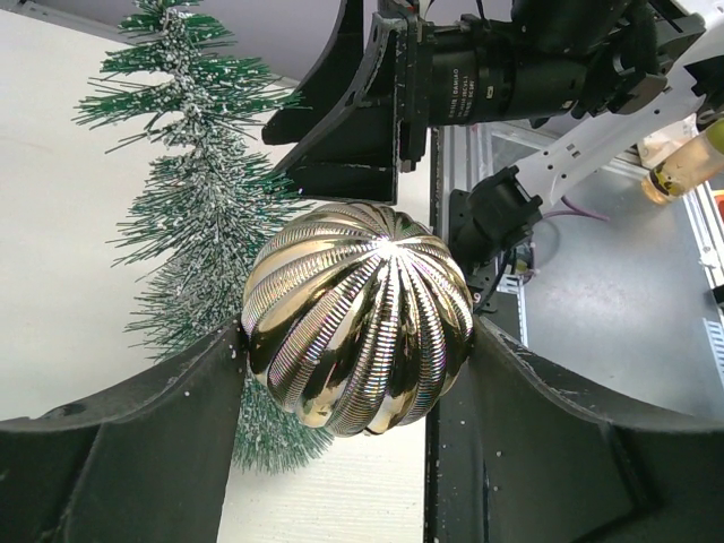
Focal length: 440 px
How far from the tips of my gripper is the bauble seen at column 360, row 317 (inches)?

1.0 in

